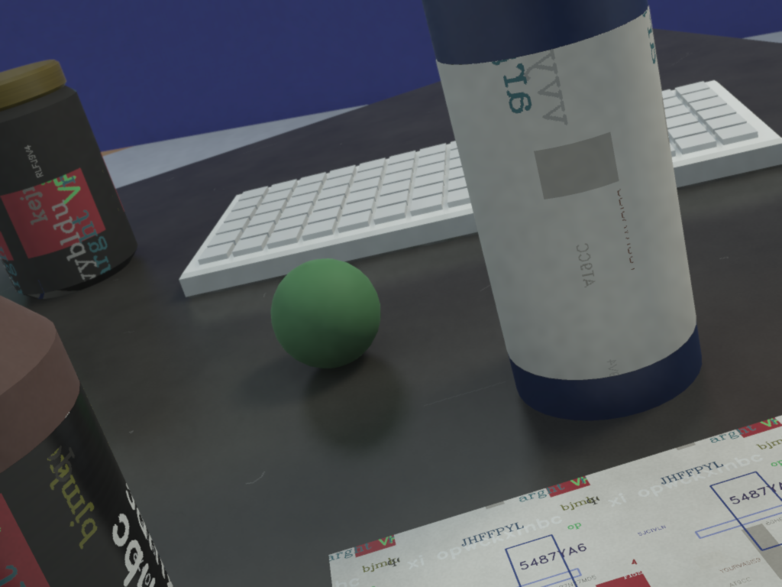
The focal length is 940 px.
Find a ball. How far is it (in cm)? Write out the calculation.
Pixel: (325, 313)
Edges: (325, 258), (325, 368)
Size in pixels = 368 − 258 = 110 px
Real size ≈ 4.2 cm
Depth = focal length × real size ÷ size in pixels = 940 × 4.2 ÷ 110 = 35.9 cm
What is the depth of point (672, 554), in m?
0.230
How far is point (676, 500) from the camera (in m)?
0.247
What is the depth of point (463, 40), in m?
0.253
